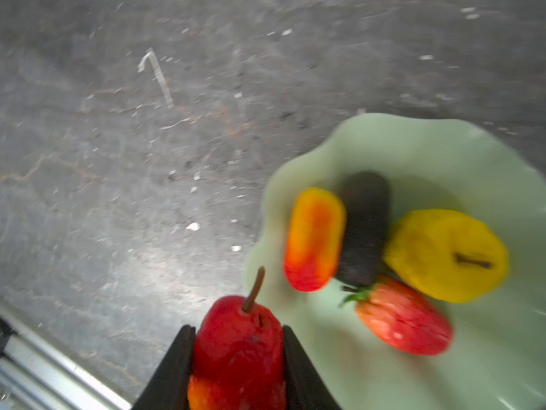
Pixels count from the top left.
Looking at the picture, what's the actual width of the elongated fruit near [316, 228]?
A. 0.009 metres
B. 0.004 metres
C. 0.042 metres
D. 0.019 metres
C

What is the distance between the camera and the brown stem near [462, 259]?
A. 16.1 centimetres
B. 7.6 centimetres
A

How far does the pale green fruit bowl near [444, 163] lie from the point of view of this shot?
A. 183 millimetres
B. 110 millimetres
A

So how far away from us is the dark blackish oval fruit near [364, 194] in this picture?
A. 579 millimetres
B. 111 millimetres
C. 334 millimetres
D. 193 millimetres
D

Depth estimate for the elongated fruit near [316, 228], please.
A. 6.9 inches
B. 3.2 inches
A

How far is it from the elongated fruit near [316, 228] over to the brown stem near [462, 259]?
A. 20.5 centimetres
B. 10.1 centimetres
B

